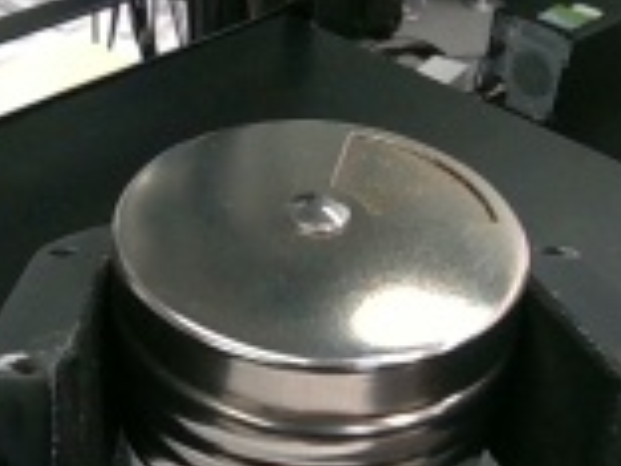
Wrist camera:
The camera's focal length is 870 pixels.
sensor-to-surface at column 376, row 304 distance (inches) = 2.9
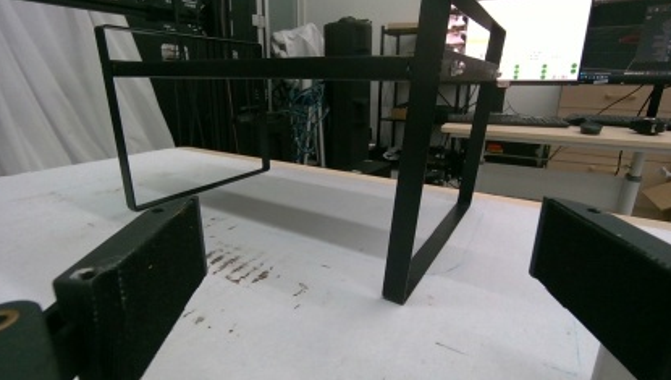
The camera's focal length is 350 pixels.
sensor-to-surface at column 366, row 118 distance (inches) = 104.6
